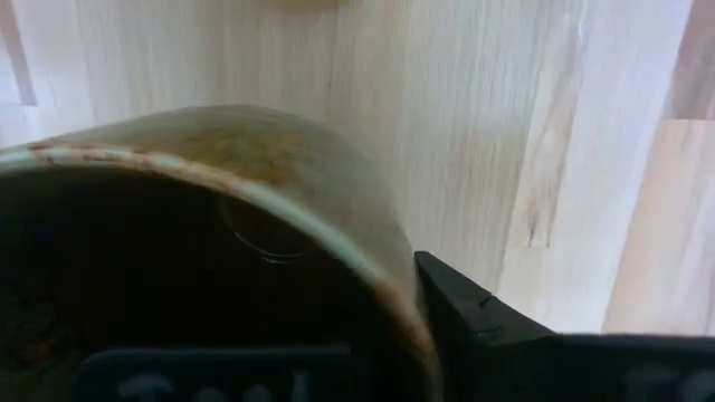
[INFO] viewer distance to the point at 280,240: 20.5cm.
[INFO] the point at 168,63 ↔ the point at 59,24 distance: 6.2cm.
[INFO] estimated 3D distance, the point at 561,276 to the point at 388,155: 13.4cm.
